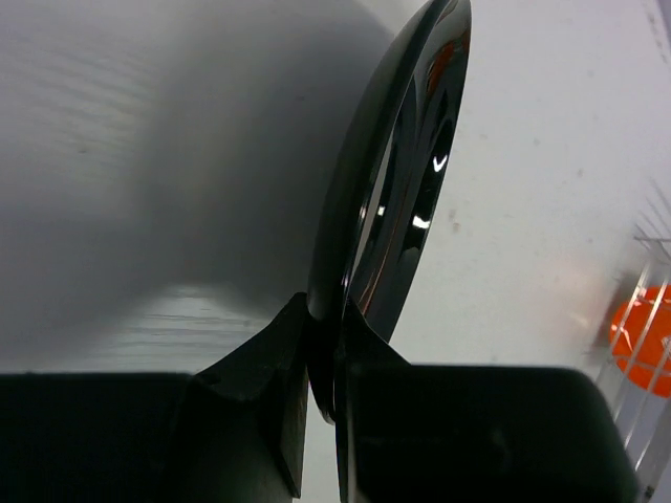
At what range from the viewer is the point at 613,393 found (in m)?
0.769

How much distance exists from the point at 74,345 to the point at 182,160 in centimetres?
6.8

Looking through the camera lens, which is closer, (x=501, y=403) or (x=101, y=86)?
(x=501, y=403)

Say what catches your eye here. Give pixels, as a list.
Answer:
- plate (393, 189)

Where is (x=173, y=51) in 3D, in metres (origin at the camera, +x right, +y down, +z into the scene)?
(-0.049, -0.061, 0.120)

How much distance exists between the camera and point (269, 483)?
0.246 ft

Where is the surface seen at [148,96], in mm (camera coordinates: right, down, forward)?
(-56, -47, 120)

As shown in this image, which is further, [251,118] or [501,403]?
[251,118]

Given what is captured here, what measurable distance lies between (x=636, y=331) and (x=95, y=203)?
2.207ft

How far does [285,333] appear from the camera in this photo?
0.102 metres

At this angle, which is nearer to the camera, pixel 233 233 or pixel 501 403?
pixel 501 403

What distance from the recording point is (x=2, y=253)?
0.109 metres

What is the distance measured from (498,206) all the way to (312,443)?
0.627 ft

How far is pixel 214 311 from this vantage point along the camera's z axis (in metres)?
0.158

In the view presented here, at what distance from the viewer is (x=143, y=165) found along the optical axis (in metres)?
0.125

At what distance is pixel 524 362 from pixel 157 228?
15.43 inches

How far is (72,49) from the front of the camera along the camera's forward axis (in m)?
0.105

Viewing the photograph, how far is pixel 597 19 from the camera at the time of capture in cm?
28.3
